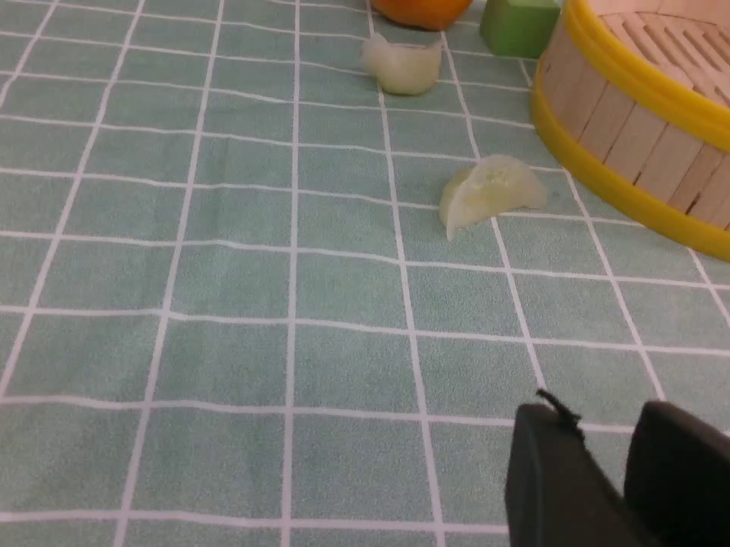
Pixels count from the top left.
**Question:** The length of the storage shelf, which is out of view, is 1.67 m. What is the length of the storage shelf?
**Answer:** 1.67 m

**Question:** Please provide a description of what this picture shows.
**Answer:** Two pale, dumpling-like pieces lie on a green cloth with a white grid, near a round slatted container with yellow rims, a green object and an orange object, while dark gripper fingers appear at the lower right.

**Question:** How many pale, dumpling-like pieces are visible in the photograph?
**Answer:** Two pieces

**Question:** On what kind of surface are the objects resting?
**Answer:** The objects are resting on a green cloth patterned with a grid of white lines.

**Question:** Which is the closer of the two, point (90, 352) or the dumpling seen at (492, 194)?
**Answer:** Point (90, 352).

